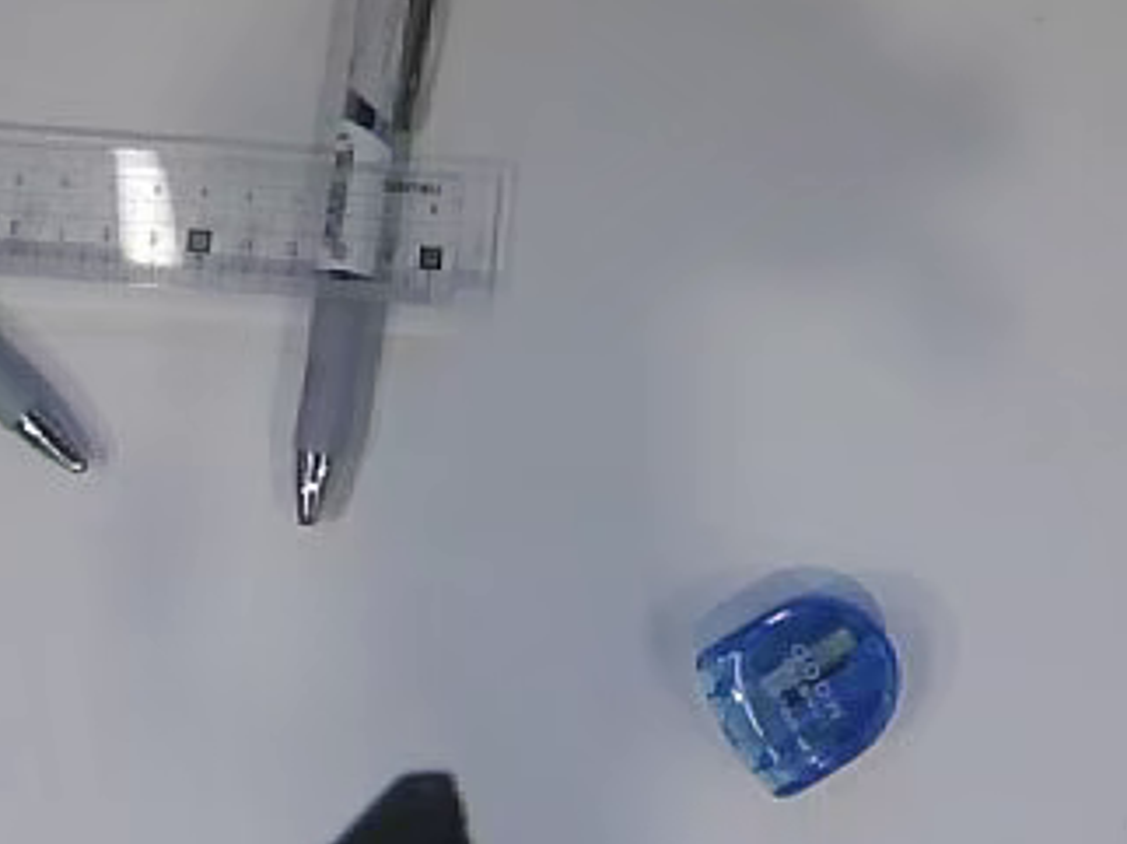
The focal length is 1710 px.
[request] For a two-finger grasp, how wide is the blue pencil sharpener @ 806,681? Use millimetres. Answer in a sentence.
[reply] For the blue pencil sharpener @ 806,681, the width is 40 mm.
